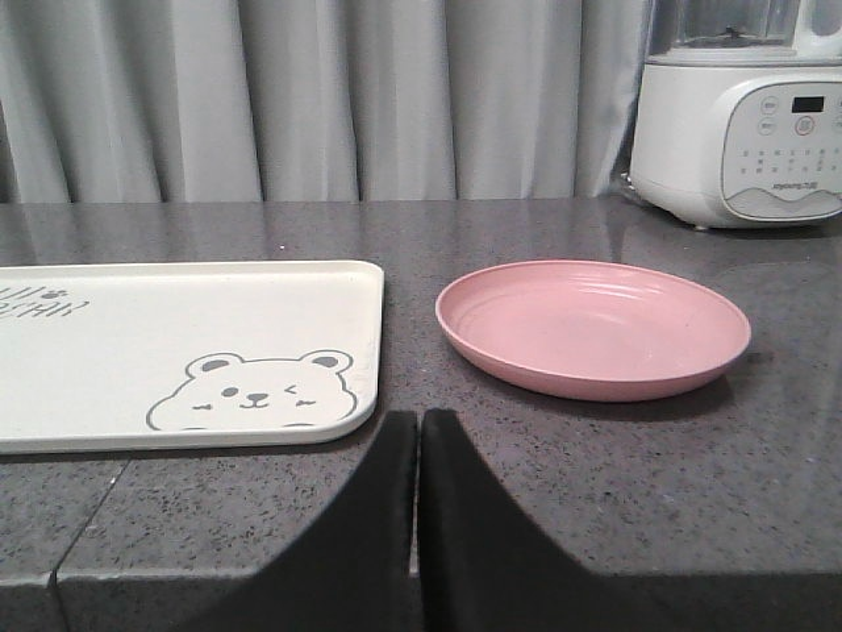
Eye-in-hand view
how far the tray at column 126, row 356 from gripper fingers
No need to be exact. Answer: 37 centimeters.
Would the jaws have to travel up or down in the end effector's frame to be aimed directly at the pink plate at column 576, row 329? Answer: Down.
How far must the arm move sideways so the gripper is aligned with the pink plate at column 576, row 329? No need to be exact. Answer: Right 11 centimeters.
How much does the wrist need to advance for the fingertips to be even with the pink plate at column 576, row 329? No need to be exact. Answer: 31 centimeters.
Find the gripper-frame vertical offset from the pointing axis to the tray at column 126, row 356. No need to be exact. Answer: Down 12 centimeters.
